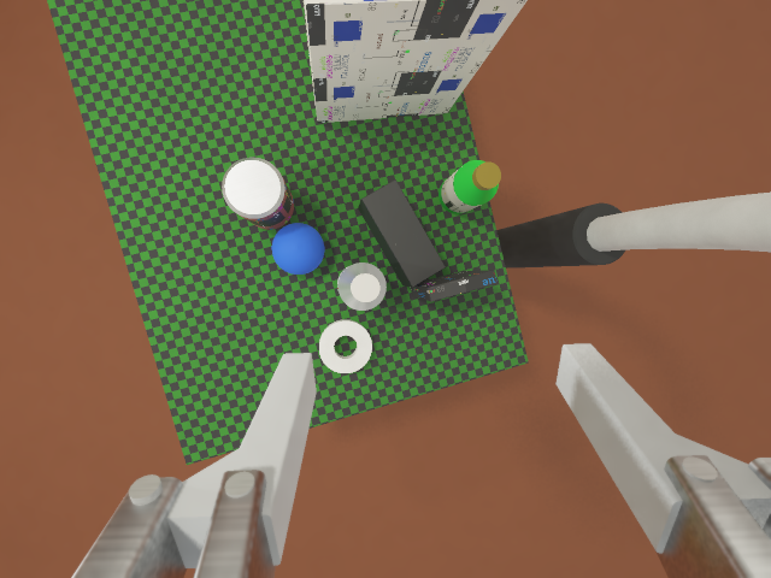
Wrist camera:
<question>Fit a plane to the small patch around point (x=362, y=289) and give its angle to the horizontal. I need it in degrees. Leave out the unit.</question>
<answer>0</answer>
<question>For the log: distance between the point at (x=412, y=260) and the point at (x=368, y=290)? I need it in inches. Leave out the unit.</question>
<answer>4.1</answer>
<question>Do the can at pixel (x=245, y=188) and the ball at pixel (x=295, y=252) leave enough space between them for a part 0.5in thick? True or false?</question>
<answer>False</answer>
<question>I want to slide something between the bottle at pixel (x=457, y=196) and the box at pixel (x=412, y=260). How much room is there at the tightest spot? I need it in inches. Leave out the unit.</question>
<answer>2.3</answer>
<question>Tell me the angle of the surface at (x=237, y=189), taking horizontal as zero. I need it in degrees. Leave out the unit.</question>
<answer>0</answer>
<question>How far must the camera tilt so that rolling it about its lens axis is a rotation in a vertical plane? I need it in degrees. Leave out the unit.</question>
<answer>83</answer>
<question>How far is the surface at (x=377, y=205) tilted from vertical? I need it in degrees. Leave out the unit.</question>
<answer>90</answer>
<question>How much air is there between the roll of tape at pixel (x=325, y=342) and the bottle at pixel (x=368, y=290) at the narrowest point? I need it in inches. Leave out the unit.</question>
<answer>0.9</answer>
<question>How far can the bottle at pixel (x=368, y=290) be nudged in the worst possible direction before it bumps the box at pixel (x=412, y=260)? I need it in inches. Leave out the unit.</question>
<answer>1.1</answer>
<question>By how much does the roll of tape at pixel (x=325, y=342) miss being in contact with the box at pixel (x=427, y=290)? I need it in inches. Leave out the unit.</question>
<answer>3.2</answer>
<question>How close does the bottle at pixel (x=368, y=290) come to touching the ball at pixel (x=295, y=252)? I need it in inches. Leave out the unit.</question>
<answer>1.2</answer>
